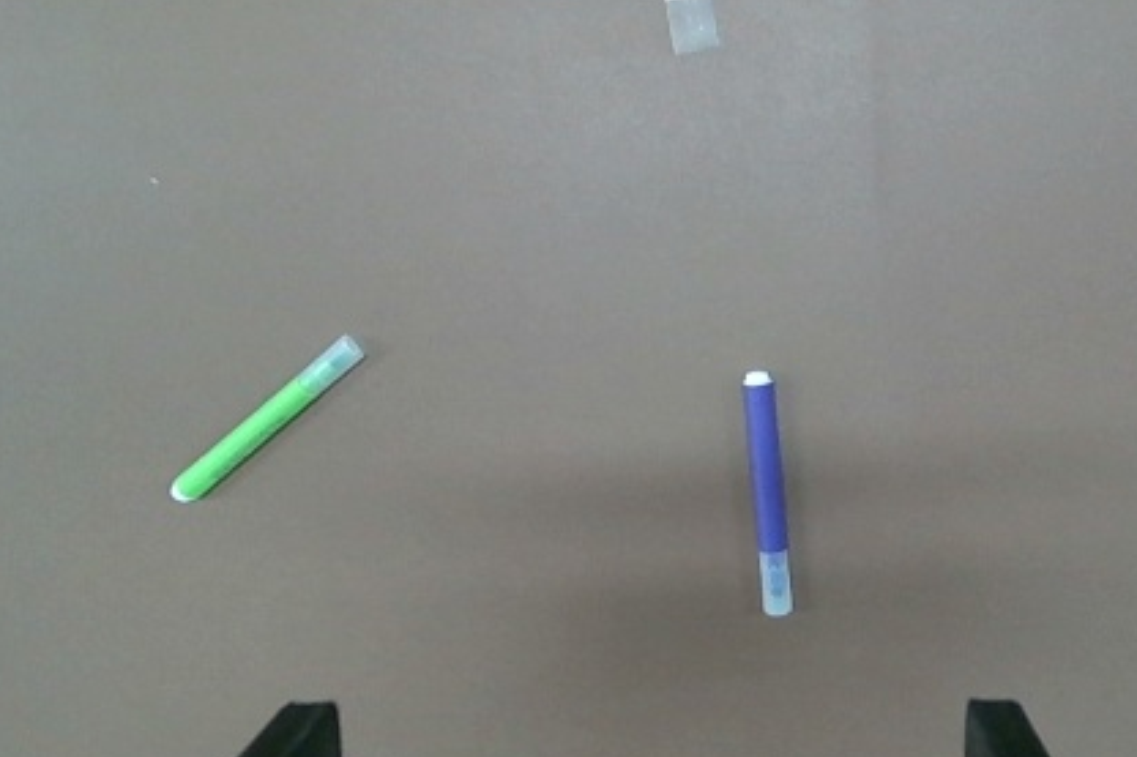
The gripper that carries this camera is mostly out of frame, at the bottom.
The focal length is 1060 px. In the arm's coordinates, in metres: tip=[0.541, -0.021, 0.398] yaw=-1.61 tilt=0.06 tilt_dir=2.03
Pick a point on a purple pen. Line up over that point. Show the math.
Purple pen: at (758, 383)
Going straight down, the gripper lands at: (745, 352)
Error right in the picture ≈ 0.008 m
Error up in the picture ≈ -0.016 m
Picture right, in the arm's axes = (cos(yaw), sin(yaw)) = (cos(-1.61), sin(-1.61)) = (-0.039, -0.999)
Picture up, in the arm's axes = (-sin(yaw), cos(yaw)) = (0.999, -0.039)
Move = error right * picture right + error up * picture up = 0.008 * (-0.039, -0.999) + (-0.016) * (0.999, -0.039) = (-0.016, -0.007) m
Target = tip + move = (0.541, -0.021) + (-0.016, -0.007) = (0.525, -0.028) m
Distance to move = sqrt((-0.016)^2 + (-0.007)^2) = 0.017 m
Lined up before moving (within 0.02 m)? 0.017 < 0.02, so yes
